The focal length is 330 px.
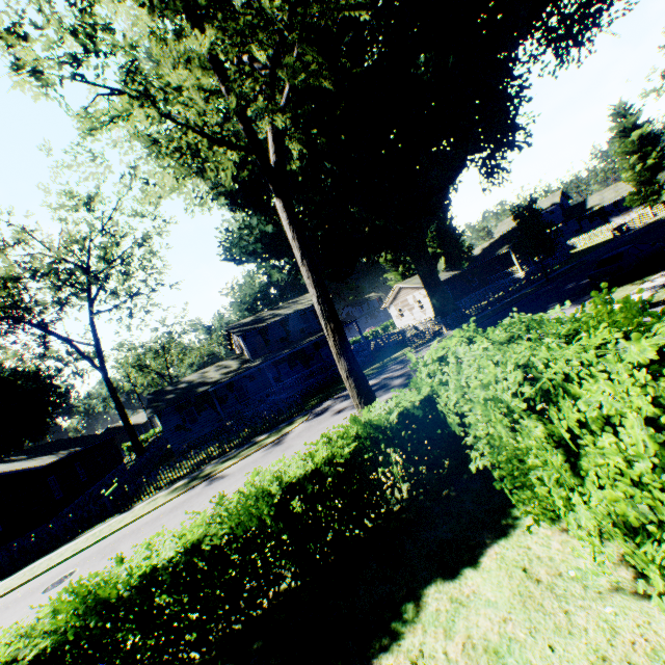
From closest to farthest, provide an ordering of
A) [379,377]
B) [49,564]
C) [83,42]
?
[83,42] → [49,564] → [379,377]

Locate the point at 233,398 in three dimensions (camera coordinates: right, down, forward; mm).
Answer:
(-9904, 6586, 33188)

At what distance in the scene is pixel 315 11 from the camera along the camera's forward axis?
11.8m

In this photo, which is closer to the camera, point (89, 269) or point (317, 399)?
point (317, 399)

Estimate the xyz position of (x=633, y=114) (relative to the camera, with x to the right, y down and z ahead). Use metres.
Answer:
(39.10, -28.29, 43.22)

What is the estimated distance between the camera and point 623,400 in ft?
9.92

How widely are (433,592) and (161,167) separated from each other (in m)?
17.6

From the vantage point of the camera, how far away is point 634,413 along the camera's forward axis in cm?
272

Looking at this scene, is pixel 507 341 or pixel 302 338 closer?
pixel 507 341

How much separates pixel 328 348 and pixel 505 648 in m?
33.9

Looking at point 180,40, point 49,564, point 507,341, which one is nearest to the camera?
point 507,341

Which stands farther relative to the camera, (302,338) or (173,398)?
(302,338)

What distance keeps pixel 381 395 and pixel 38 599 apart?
15.9 metres

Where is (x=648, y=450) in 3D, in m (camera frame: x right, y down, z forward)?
(2.40, 0.90, 2.53)

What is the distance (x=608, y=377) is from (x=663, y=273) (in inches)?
645

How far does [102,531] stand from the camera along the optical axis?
16.8 metres

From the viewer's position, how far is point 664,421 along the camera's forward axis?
95.3 inches

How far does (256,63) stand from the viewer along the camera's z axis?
12625 millimetres

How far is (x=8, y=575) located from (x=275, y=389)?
61.3 ft

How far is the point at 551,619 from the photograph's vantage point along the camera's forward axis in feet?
12.8

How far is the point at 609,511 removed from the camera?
325 cm

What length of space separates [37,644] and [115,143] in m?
20.8

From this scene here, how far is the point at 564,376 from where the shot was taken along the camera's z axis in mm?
3828
